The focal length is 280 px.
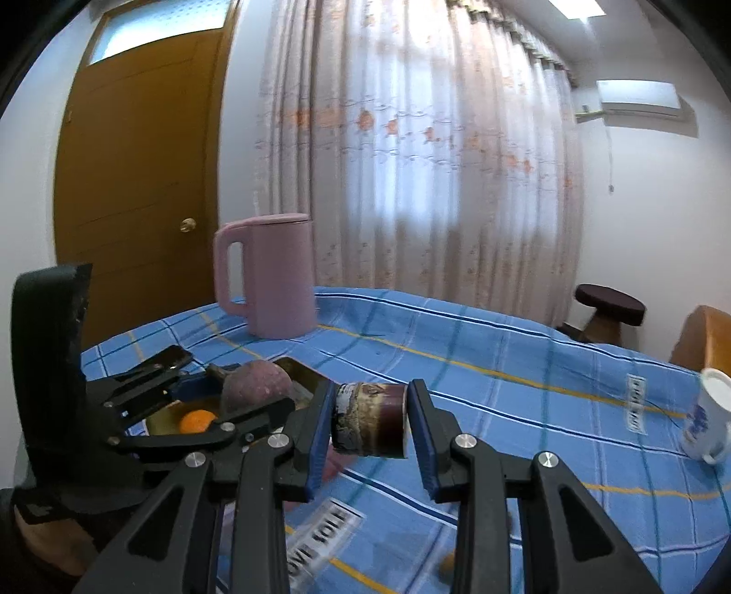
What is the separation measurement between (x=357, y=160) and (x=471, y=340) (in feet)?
3.107

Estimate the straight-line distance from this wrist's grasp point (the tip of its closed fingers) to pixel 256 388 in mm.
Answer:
70

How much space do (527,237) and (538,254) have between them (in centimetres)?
22.2

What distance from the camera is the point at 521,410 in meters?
0.298

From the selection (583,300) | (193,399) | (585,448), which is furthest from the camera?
(583,300)

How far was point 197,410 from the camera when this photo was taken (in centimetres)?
25.2

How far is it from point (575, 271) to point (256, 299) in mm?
2494

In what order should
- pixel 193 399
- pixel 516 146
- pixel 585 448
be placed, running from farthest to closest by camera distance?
pixel 516 146 → pixel 585 448 → pixel 193 399

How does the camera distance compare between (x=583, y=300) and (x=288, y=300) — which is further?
(x=583, y=300)

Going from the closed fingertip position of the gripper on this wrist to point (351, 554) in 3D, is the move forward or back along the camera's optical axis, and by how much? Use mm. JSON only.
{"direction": "forward", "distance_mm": 20}

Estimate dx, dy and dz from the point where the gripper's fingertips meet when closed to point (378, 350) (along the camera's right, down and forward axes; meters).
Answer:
(0.015, 0.021, 0.318)

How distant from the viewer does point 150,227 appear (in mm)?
822

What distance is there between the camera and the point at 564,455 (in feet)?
0.715

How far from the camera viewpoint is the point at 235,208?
3.139 ft

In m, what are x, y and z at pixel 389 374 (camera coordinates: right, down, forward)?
(0.030, 0.084, 0.385)

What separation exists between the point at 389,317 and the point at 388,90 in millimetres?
1133

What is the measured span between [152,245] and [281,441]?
46.34 inches

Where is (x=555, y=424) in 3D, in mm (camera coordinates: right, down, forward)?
(225, 132, 264)

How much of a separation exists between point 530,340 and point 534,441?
0.170 meters

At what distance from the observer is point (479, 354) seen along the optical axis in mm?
396

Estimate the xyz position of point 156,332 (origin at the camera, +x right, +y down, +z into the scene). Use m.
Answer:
(-0.400, 0.035, 0.420)

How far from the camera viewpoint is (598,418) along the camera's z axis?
9.97 inches

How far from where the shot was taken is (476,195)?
1.328 meters

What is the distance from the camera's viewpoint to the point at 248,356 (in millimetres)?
419

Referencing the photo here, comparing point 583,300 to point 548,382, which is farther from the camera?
point 583,300

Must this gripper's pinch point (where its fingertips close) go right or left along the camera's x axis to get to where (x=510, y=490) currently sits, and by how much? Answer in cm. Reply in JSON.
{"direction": "right", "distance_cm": 4.1}

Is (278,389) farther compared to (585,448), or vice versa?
(585,448)
